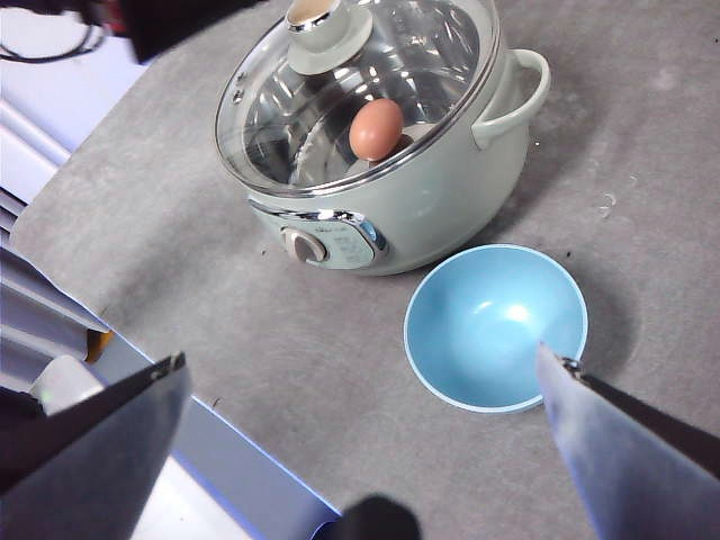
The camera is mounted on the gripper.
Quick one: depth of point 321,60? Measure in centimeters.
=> 36.0 centimeters
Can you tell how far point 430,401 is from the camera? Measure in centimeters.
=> 38.3 centimeters
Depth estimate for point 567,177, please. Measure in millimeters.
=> 430 millimeters
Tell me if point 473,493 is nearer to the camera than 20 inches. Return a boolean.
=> true
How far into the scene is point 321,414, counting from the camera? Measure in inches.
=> 16.3 inches
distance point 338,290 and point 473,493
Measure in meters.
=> 0.206 meters
